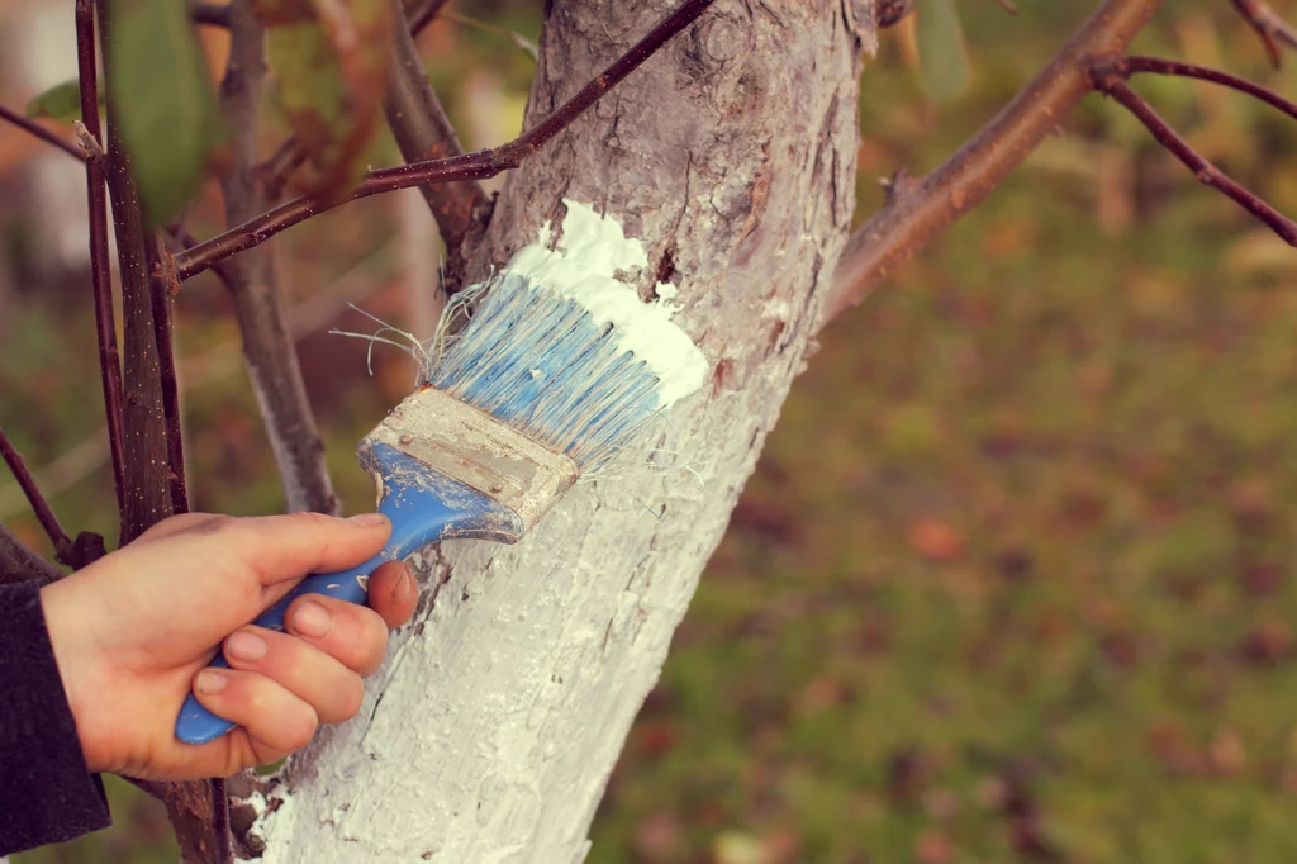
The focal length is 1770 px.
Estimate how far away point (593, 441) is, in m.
0.61
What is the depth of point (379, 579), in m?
0.59
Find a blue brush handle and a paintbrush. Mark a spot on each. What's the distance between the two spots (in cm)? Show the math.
Blue brush handle: at (412, 532), depth ≈ 59.8 cm
Paintbrush: at (514, 408), depth ≈ 62.7 cm
Difference across the image ≈ 5.3 cm
Depth difference = 62.7 − 59.8 = 2.9 cm
Distance = √(difference across the image² + depth difference²) = √(5.3² + 2.9²) = 6.0 cm
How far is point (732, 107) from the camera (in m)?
0.58
